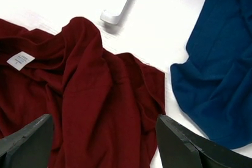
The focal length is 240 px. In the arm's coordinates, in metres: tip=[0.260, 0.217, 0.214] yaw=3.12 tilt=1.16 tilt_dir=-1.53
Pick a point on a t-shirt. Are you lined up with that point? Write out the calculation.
T-shirt: at (88, 124)
Going straight down, the gripper lands at: (124, 141)
Offset right in the picture ≈ -0.043 m
Offset up in the picture ≈ 0.019 m
Picture right, in the arm's axes = (cos(yaw), sin(yaw)) = (cos(3.12), sin(3.12)) = (-1.000, 0.022)
Picture up, in the arm's axes = (-sin(yaw), cos(yaw)) = (-0.022, -1.000)
Move = offset right * picture right + offset up * picture up = -0.043 * (-1.000, 0.022) + 0.019 * (-0.022, -1.000) = (0.043, -0.020) m
New position = tip + move = (0.260, 0.217) + (0.043, -0.020) = (0.303, 0.197) m
Length of the move = sqrt(0.043^2 + (-0.020)^2) = 0.047 m
Lined up (within 0.02 m)? 0.047 >= 0.02, so no
